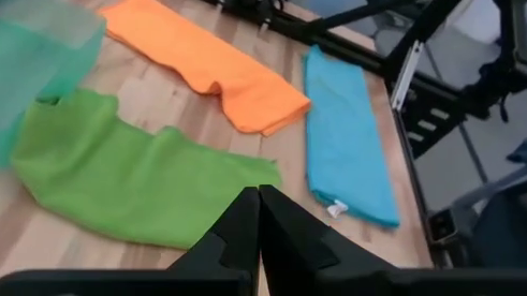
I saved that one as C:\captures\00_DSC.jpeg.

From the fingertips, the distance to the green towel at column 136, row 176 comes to 31cm.
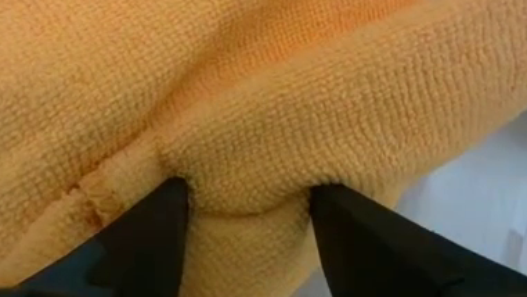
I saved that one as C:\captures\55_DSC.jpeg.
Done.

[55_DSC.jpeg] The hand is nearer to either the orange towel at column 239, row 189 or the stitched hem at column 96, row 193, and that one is the orange towel.
